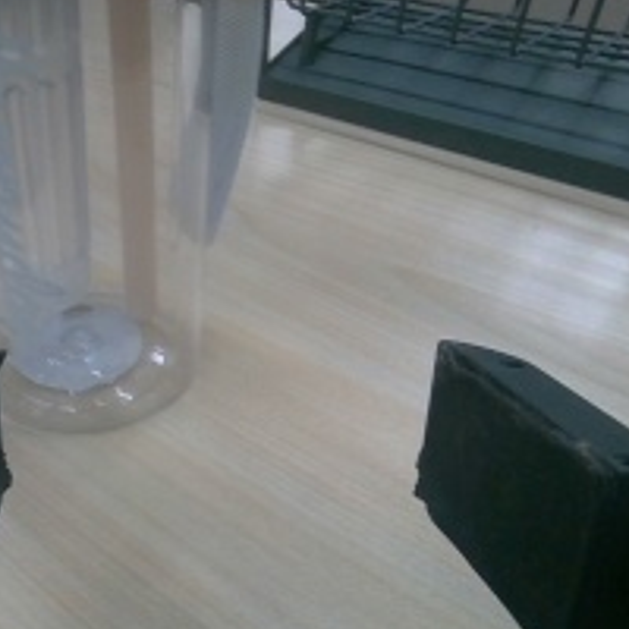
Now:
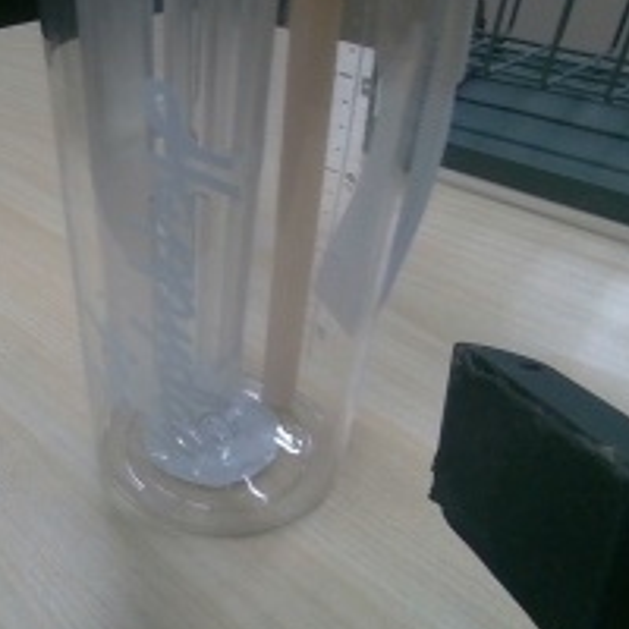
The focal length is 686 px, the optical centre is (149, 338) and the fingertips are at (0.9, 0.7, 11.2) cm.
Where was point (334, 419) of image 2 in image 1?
[186, 325]
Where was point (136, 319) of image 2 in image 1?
out of view
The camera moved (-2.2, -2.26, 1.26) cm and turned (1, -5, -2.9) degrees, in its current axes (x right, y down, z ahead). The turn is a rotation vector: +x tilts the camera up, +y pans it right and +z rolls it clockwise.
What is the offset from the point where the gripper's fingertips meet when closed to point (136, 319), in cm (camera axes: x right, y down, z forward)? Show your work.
Match in image 1: out of view, so can't triangulate
Estimated depth: about 15.0 cm
Right of the camera = (x - centre x) * depth / focal length = (136 - 149) * 15.0 / 686 = -0.3 cm
Down from the camera = (y - centre y) * depth / focal length = (319 - 338) * 15.0 / 686 = -0.4 cm
Offset = (right, down, depth) - fingertips = (-0.3, -0.4, 15.0) - (0.9, 0.7, 11.2) = (-1.2, -1.1, 3.8) cm
Between the fingers? no
